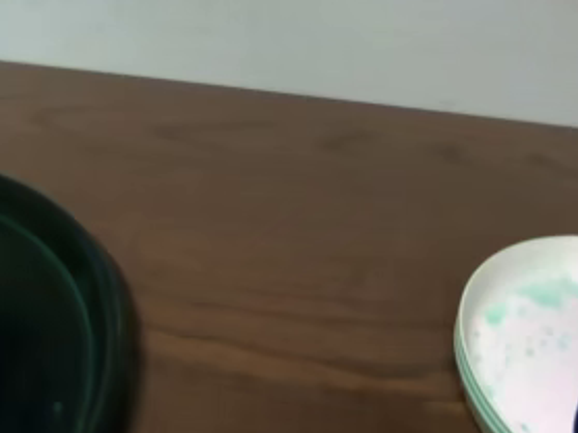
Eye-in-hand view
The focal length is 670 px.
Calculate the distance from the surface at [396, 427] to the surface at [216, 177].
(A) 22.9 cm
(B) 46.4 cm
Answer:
A
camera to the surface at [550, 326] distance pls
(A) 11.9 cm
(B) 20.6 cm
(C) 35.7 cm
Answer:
C
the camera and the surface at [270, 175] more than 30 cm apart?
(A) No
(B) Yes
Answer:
B
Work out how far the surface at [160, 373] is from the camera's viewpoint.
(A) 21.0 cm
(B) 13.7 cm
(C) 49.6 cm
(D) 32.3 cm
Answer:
D
